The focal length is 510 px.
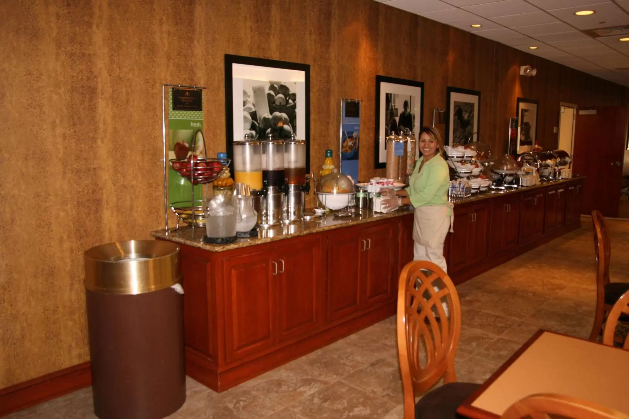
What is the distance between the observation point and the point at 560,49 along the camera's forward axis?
7539mm

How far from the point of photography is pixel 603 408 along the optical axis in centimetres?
98

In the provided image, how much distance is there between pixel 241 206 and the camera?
3.17m

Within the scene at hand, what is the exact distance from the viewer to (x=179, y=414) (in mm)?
2818

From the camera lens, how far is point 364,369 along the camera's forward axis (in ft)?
11.1

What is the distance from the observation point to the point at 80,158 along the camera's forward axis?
2.98 meters

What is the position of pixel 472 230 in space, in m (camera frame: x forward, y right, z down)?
(5.35, 1.65, 0.22)

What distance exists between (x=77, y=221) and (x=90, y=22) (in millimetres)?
1152

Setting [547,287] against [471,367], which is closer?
[471,367]

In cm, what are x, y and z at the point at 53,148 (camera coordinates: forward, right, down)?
(288, -147, -34)

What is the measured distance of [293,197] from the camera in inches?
148

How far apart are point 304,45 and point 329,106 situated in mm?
583

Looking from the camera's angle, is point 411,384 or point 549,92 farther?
point 549,92

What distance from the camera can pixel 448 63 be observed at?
6070mm

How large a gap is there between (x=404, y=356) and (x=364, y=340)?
2078 millimetres

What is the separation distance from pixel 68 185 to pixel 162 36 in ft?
3.64

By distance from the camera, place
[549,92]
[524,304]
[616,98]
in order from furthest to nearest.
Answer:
1. [616,98]
2. [549,92]
3. [524,304]

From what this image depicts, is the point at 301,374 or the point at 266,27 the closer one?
the point at 301,374

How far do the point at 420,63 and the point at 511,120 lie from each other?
2.66 meters

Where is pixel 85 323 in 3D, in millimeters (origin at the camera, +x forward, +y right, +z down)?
(3125, -1398, 698)

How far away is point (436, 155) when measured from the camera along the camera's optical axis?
3.99m

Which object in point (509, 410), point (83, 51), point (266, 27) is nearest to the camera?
point (509, 410)

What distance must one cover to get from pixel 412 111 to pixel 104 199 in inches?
138
